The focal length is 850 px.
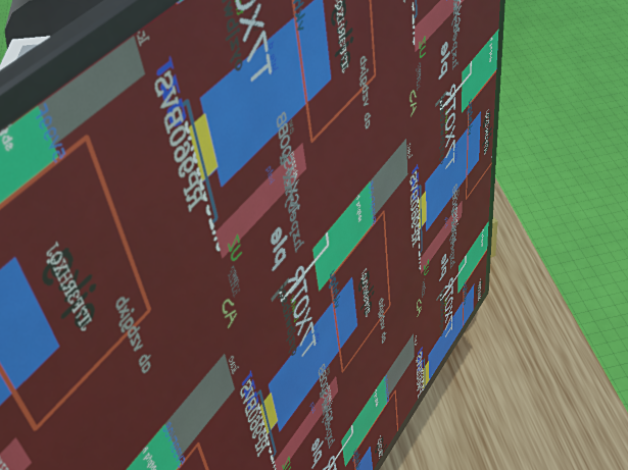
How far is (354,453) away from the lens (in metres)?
0.489

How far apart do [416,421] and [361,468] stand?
0.167 meters

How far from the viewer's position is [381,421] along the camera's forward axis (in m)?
0.513

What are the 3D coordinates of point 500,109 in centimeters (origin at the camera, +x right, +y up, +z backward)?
(50.7, 34.1, -228.4)

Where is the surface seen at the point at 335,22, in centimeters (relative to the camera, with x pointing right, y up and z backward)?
(0.8, 8.0, -32.0)

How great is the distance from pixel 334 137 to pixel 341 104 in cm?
1.4

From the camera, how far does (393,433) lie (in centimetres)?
54.2

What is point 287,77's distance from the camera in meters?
0.303

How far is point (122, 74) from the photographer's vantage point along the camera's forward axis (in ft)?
0.762

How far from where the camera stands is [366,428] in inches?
19.40

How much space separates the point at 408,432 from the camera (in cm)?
66.0

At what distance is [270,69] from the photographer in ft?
0.958

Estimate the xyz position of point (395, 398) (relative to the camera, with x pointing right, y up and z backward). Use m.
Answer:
(0.051, -0.101, -0.522)

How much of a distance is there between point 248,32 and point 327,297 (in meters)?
0.151

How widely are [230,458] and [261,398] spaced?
28 millimetres

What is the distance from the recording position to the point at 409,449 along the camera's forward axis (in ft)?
2.132

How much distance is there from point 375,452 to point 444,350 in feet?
0.320

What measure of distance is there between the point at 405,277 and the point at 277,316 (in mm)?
136
